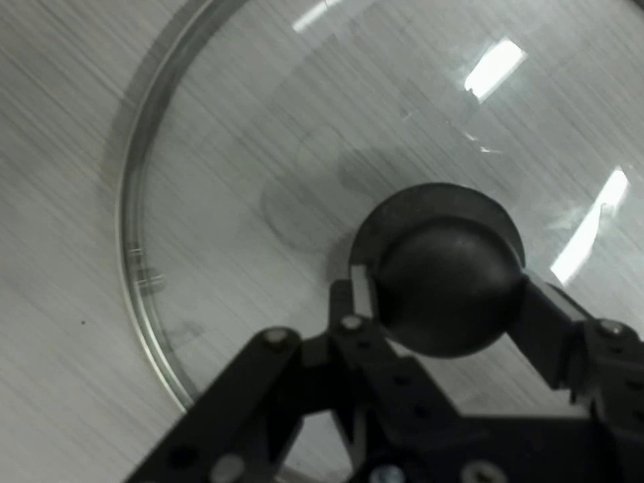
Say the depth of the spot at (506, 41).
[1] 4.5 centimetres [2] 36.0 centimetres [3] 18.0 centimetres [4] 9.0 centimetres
[3]

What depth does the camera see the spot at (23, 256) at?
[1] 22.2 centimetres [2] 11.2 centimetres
[1]

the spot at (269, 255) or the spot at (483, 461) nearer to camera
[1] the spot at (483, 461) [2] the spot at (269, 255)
[1]

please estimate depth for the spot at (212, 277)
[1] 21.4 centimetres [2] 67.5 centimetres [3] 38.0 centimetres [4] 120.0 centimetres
[1]

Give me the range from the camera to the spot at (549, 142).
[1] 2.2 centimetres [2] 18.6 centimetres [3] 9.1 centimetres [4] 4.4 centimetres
[2]

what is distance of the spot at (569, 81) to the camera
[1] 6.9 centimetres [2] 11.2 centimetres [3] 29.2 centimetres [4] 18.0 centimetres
[4]

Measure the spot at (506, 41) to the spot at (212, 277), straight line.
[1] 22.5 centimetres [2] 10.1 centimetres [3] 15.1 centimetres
[3]

